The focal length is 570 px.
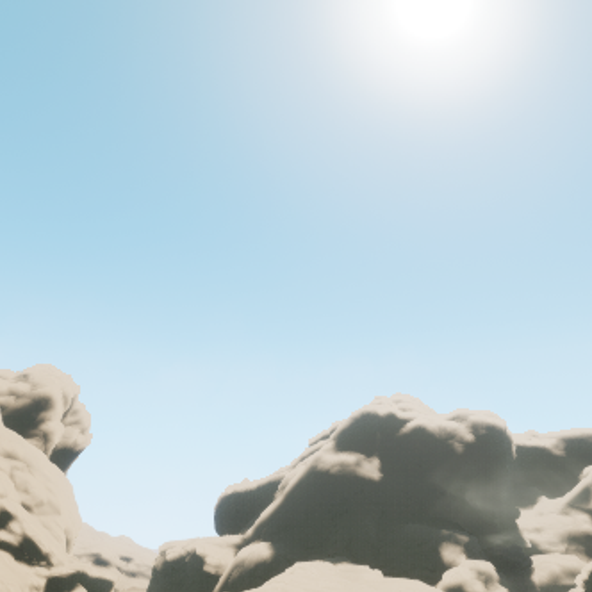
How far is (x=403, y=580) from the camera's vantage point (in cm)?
7620

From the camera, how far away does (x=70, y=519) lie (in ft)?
217

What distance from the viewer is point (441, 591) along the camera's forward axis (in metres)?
74.1

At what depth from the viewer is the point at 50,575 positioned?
176ft
